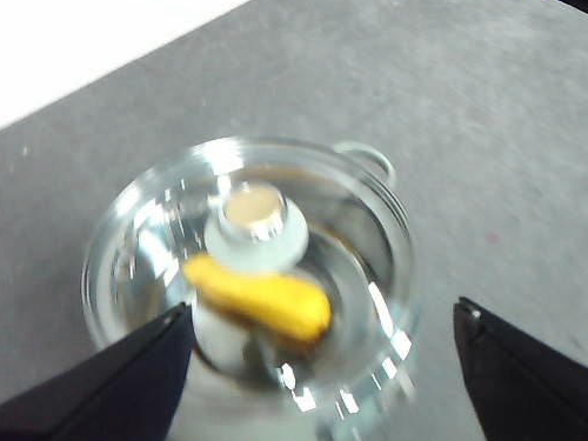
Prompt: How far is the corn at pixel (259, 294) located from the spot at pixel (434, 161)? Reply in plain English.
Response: About 30.4 centimeters apart.

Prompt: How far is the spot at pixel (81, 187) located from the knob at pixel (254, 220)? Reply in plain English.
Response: About 34.9 centimeters apart.

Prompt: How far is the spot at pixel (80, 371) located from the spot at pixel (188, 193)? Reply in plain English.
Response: About 35.0 centimeters apart.

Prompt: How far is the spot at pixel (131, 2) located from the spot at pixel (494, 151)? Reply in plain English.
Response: About 50.1 centimeters apart.

